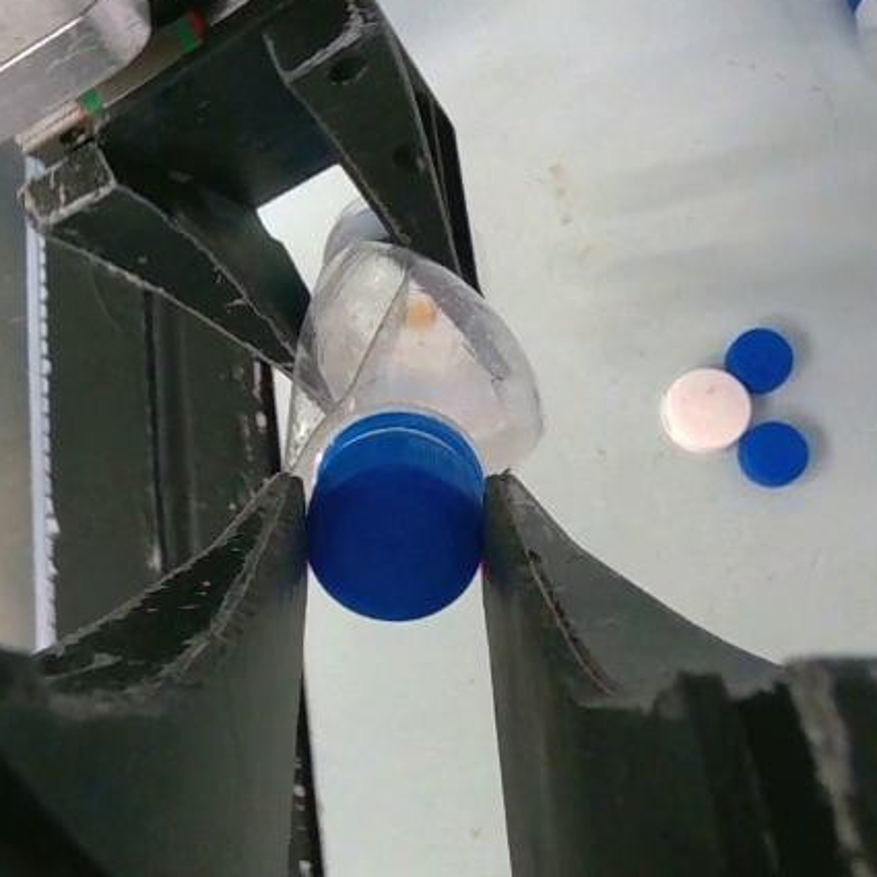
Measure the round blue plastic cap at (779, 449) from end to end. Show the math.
Real span ≈ 3.2 cm
Opposite edges: (750, 479), (798, 431)
Span in the image = sqrt((798 - 750)^2 + (479 - 431)^2) = 68 px
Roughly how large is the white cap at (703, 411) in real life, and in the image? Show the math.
Real span ≈ 4.1 cm
Opposite edges: (663, 411), (752, 411)
Span in the image = 752 - 663 = 89 px
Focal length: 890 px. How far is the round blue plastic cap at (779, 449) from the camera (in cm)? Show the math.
Depth = focal length * real span / span in the image = 890 * 3.2 / 68 = 41.9 cm
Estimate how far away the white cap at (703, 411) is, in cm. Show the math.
Depth = focal length * real span / span in the image = 890 * 4.1 / 89 = 41.0 cm
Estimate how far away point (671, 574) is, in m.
0.413
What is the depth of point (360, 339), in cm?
19.7
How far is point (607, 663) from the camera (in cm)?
7.1
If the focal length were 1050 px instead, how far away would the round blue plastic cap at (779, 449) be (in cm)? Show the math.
Depth = focal length * real span / span in the image = 1050 * 3.2 / 68 = 49.4 cm
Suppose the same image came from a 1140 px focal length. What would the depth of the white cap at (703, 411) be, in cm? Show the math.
Depth = focal length * real span / span in the image = 1140 * 4.1 / 89 = 52.5 cm
